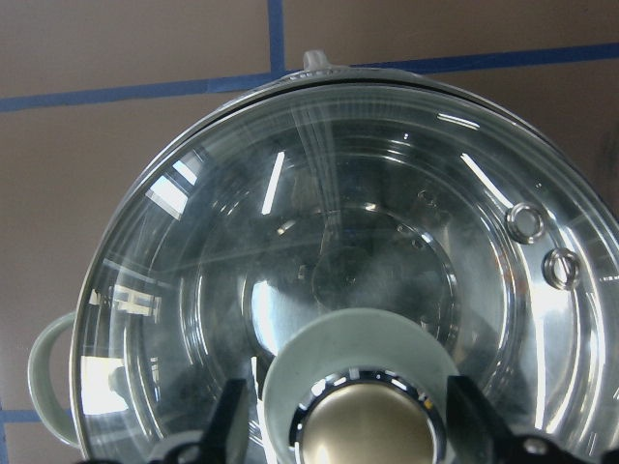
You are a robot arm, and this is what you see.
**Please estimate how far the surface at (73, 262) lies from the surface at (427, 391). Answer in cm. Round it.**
Somewhere around 28 cm.

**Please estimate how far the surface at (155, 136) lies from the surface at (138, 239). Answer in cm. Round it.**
Somewhere around 14 cm.

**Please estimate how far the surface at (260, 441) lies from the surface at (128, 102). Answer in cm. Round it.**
Somewhere around 24 cm.

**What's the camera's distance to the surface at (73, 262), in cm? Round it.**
Somewhere near 33 cm.

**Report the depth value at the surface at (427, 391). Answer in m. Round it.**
Estimated at 0.14 m.

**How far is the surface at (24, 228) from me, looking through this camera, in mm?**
Roughly 330 mm from the viewpoint.

